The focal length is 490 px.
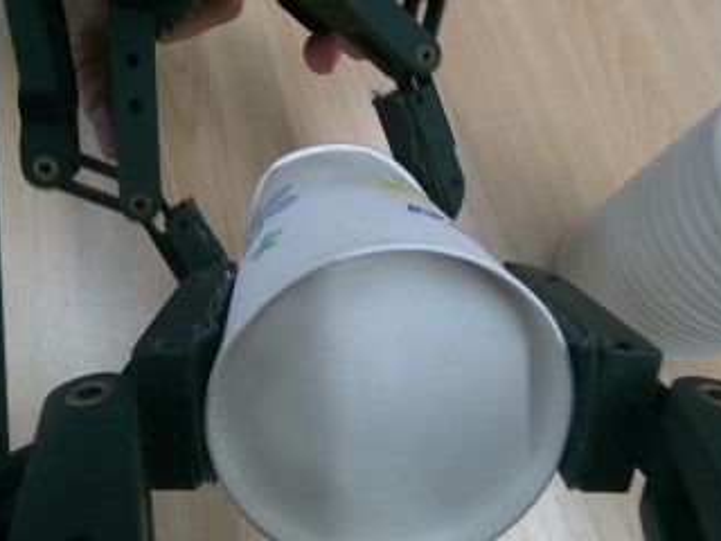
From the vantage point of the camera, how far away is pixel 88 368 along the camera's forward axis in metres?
0.20

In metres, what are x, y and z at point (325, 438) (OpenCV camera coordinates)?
(-0.005, 0.026, 0.075)

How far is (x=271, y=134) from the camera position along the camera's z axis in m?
0.24

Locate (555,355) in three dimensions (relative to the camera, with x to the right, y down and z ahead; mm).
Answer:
(29, 13, 76)

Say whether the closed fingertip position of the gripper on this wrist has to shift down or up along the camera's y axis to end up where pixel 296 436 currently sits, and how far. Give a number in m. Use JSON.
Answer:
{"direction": "down", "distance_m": 0.019}

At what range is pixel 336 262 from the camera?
6.6 centimetres

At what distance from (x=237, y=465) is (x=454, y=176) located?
108 mm

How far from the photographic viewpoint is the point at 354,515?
0.255ft

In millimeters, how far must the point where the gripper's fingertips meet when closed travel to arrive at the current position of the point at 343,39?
80

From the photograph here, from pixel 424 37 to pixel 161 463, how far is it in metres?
0.12

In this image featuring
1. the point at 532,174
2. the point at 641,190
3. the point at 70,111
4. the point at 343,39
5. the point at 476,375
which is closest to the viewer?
the point at 476,375

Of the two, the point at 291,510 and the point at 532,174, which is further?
the point at 532,174

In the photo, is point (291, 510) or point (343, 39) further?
point (343, 39)

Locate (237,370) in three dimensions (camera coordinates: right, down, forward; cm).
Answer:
(-1.8, 1.5, 7.1)

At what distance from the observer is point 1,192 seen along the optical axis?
0.23 meters

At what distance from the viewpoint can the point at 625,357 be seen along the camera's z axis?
73 mm

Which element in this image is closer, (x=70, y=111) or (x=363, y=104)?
(x=70, y=111)

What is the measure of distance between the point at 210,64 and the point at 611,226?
208 mm

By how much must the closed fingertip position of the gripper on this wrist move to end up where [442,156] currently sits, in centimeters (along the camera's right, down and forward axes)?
(2.4, -4.0, 3.5)

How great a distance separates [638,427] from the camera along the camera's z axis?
0.08 meters

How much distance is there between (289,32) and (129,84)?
0.17m

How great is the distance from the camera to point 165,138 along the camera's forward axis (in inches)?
9.45

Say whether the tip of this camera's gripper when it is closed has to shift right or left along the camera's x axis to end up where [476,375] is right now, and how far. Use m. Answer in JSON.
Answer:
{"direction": "right", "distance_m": 0.017}

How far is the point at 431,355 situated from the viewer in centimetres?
7.4

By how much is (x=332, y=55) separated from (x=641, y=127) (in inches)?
7.05

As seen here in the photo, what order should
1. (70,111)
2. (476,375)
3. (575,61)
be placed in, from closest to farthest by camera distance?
(476,375)
(70,111)
(575,61)
